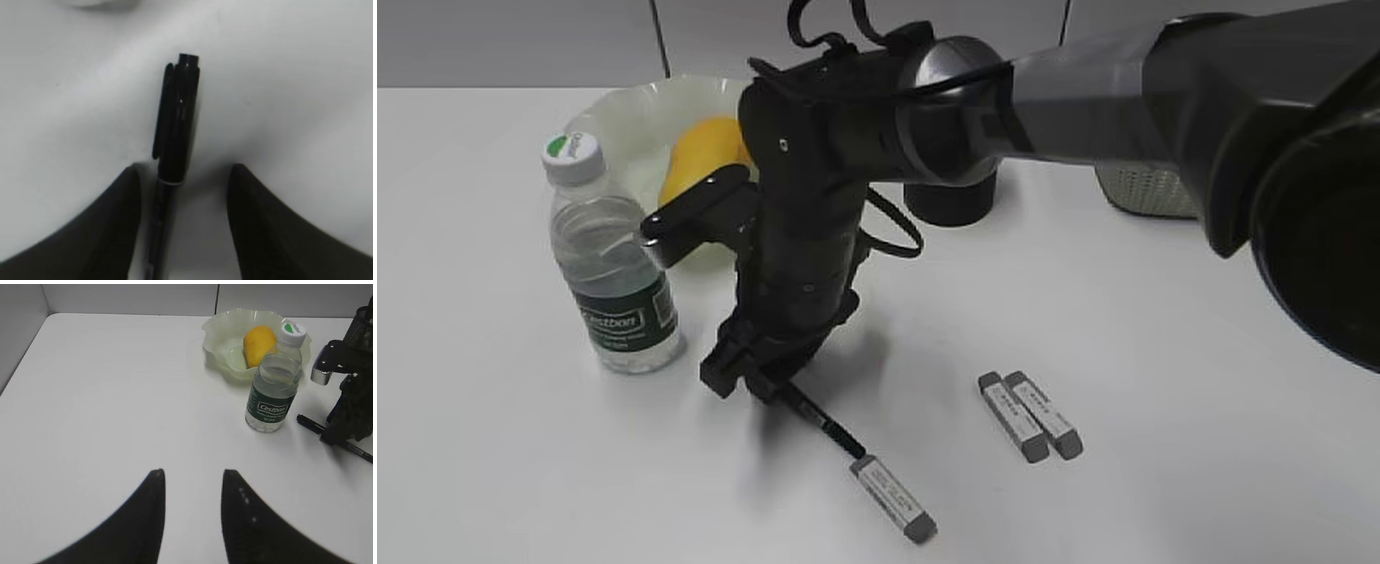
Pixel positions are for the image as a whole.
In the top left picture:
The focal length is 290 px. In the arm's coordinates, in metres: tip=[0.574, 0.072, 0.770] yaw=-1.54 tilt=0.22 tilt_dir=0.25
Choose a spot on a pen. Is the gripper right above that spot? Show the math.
Pen: at (177, 116)
Where the gripper would land: (184, 189)
Gap right in the image ≈ -0.002 m
Gap up in the image ≈ 0.034 m
Image right, in the arm's axes = (cos(yaw), sin(yaw)) = (cos(-1.54), sin(-1.54)) = (0.031, -1.000)
Image up, in the arm's axes = (-sin(yaw), cos(yaw)) = (1.000, 0.031)
Move = gap right * image right + gap up * image up = -0.002 * (0.031, -1.000) + 0.034 * (1.000, 0.031) = (0.034, 0.003) m
Goal = tip + move = (0.574, 0.072) + (0.034, 0.003) = (0.608, 0.075) m
Length of the move = sqrt(0.034^2 + 0.003^2) = 0.034 m
Lined up (within 0.02 m)? 0.034 >= 0.02, so no
